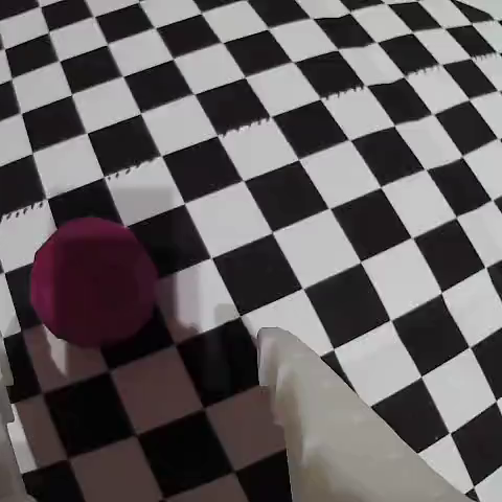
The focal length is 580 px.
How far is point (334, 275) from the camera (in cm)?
16.7
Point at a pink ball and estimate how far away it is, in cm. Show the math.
Position in the image: (94, 277)
Edges: (90, 346), (97, 219)
Span in pixels = √((97 − 90)² + (346 − 219)²) = 127 px
Physical span ≈ 3.2 cm
Distance from the camera = focal length × physical span ÷ span in pixels = 580 × 3.2 ÷ 127 = 14.6 cm
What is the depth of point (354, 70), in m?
0.204
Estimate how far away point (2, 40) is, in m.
0.213
